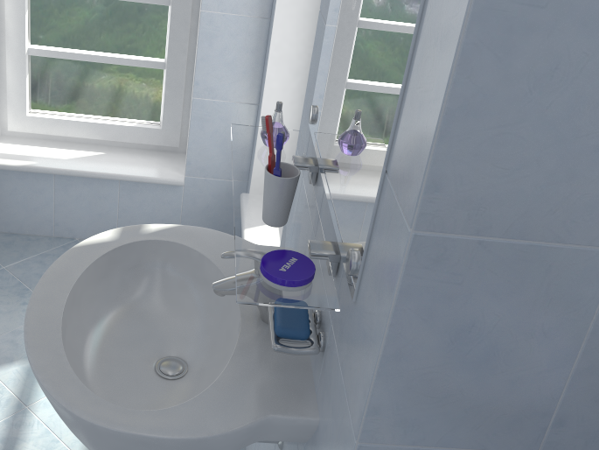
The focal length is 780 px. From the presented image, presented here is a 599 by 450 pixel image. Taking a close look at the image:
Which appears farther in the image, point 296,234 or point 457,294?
point 296,234

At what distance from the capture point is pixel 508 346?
3.25 ft

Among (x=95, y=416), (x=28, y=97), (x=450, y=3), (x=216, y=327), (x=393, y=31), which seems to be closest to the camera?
(x=450, y=3)

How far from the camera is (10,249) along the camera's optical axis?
3.00 m

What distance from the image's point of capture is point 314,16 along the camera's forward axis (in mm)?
2646

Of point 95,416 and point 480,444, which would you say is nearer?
point 480,444

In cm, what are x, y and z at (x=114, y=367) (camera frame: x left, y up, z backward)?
(36, -28, -151)

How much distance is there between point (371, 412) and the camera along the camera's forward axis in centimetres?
103

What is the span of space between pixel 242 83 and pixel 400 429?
2.00m

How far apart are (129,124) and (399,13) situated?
2.27 metres

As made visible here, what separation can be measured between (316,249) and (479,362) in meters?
0.34

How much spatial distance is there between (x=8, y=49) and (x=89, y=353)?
180 cm

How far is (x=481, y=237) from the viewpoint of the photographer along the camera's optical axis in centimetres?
90

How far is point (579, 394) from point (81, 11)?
240 cm

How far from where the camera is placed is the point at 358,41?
122 centimetres

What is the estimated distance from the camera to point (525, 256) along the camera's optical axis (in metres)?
0.92

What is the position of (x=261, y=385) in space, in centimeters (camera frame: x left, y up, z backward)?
(7, -27, -135)

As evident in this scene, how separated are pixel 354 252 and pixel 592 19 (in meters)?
0.47

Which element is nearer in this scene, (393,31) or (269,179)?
(393,31)

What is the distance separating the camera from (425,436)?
1060 millimetres

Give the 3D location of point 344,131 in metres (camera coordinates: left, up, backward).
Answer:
(-0.07, 0.15, -1.27)

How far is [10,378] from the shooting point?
2420 millimetres

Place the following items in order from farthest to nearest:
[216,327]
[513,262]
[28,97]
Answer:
1. [28,97]
2. [216,327]
3. [513,262]
